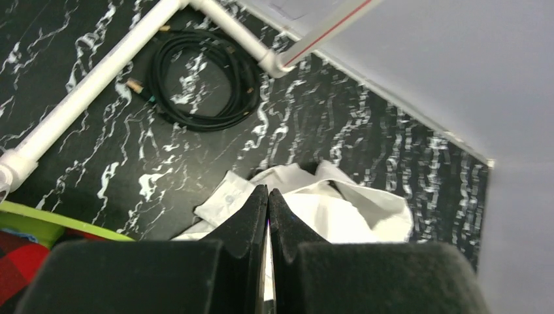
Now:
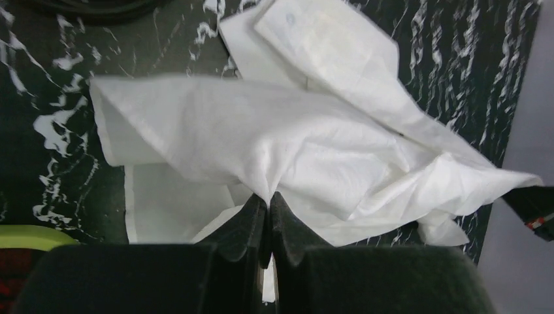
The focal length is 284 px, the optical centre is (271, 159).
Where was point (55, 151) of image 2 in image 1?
[144, 196]
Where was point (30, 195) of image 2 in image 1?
[119, 221]
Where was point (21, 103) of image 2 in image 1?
[138, 164]
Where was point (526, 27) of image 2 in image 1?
[480, 181]
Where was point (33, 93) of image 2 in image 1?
[146, 160]
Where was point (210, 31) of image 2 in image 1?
[253, 145]
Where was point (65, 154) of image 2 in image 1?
[148, 200]
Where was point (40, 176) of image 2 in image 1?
[129, 211]
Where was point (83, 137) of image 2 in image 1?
[162, 192]
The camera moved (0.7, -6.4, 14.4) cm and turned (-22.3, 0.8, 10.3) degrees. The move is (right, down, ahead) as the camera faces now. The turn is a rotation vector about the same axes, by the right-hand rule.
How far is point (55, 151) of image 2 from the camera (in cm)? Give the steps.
Match in image 1: (144, 196)
Lens distortion: small
Corrected for the turn = (144, 196) rotated by (22.3, -0.8, -10.3) degrees = (137, 107)
Shift in x = 137 - 55 = 82 px
Pixels from centre = 137 - 271 = -134 px
Depth = (focal length × move right - pixels from centre × move ahead) / shift = (284 × 0.7 - (-134) × 14.4) / 82 = (198.8 - (-1929.6)) / 82 = 2128.4 / 82 = 26.0 cm
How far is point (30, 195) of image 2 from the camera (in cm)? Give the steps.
Match in image 1: (119, 221)
Lens distortion: small
Corrected for the turn = (119, 221) rotated by (22.3, -0.8, -10.3) degrees = (121, 136)
Shift in x = 121 - 30 = 91 px
Pixels from centre = 121 - 271 = -150 px
Depth = (focal length × move right - pixels from centre × move ahead) / shift = (284 × 0.7 - (-150) × 14.4) / 91 = (198.8 - (-2160)) / 91 = 2358.8 / 91 = 25.9 cm
